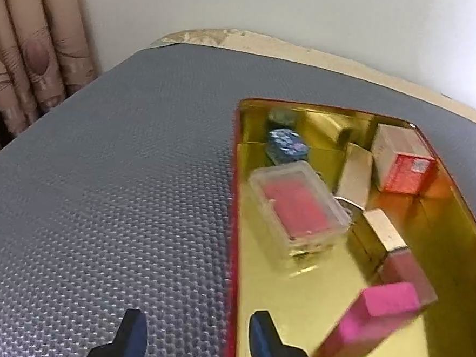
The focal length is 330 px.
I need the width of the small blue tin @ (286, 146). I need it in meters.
My estimate is 0.035 meters.

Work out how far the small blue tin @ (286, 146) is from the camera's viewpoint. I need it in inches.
10.5 inches, roughly.

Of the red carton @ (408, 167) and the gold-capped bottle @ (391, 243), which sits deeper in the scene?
That's the red carton.

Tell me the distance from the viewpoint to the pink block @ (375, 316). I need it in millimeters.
Its depth is about 131 millimeters.

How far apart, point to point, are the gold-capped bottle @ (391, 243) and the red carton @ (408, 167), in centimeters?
8.2 centimeters or so.

